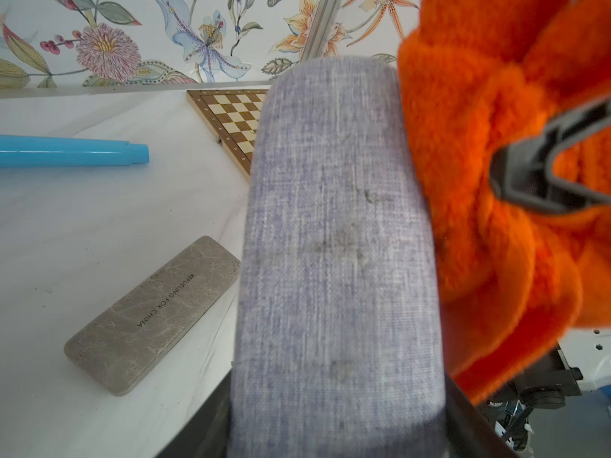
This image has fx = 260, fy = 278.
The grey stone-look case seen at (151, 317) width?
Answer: 6.9 centimeters
